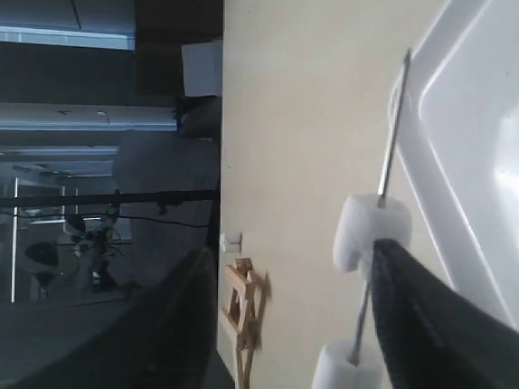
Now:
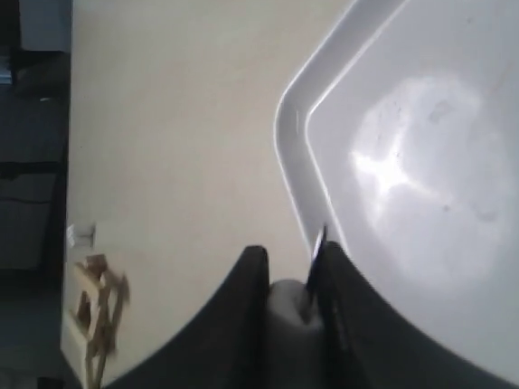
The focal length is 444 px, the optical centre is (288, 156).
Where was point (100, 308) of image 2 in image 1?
[247, 301]
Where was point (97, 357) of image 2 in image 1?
[245, 350]
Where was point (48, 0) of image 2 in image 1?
[204, 52]
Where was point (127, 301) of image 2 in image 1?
[270, 298]
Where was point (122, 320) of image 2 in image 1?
[266, 315]
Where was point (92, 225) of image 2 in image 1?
[240, 234]
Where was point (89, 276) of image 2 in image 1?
[237, 274]
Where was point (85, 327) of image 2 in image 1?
[235, 322]
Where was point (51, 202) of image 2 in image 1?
[207, 227]
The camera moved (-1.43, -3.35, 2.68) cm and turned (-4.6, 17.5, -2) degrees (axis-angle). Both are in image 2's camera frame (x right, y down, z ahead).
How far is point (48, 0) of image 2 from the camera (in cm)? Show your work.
In image 1: (204, 52)
Lens distortion: small
With the camera's turn undone = (204, 52) rotated by (4.6, -17.5, 2) degrees = (51, -7)
Parallax in y = -7 - 0 = -7 px, too small to triangulate
Estimated depth ≈ 133.6 cm
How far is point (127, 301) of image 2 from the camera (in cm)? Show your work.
In image 1: (270, 298)
Lens distortion: small
With the camera's turn undone = (270, 298) rotated by (4.6, -17.5, 2) degrees = (125, 264)
Parallax in y = 264 - 301 = -37 px
Pixels from centre = 264 - 156 = 108 px
Depth = (focal length × move down - pixels from centre × move ahead) / parallax = (444 × (-3.35) - 108 × 2.68) / (-37) = (-1487.4 - 289.44) / (-37) = -1776.84 / (-37) = 48.0 cm
